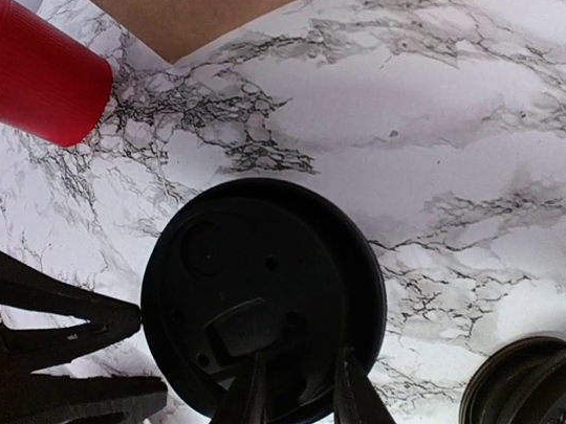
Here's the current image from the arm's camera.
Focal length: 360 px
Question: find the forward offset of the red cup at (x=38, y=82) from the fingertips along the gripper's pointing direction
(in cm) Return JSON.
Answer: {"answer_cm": 19.8}

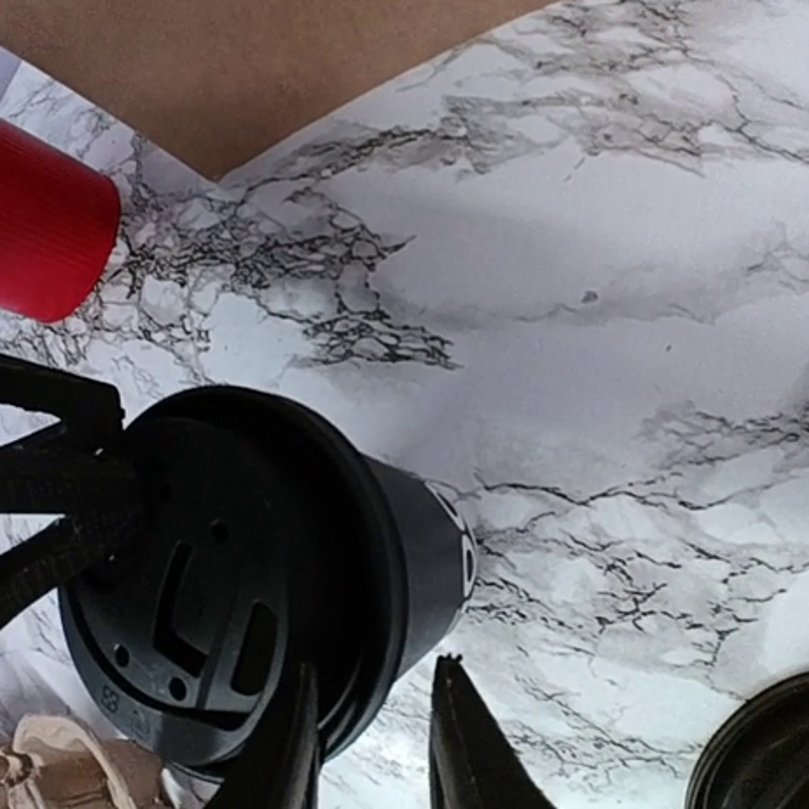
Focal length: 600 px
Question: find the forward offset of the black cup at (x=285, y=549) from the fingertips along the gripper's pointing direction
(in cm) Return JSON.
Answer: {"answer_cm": 1.5}

